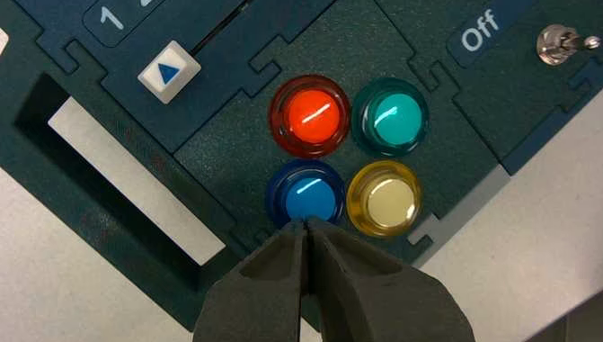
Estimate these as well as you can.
Prompt: At which pixel can you see the white slider knob, and how far away, in centimeters?
Response: (168, 73), 13 centimetres

Prompt: distance from camera to the point at (234, 176) in centimeters? A rough figure will do. Tell me briefly.
Response: About 15 centimetres.

Prompt: Does this frame include the blue button? True or false?
Response: True.

Prompt: Let me know the depth of the yellow button. (in centimeters) A rough figure will do. Tell me briefly.
Response: About 16 centimetres.

Prompt: If you measured from the camera, would the red button or the point at (543, 175) be closer? Tell me briefly.
Response: Going with the red button.

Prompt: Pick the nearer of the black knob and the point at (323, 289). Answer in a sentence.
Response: I'd need a view that shows the black knob, and this one doesn't.

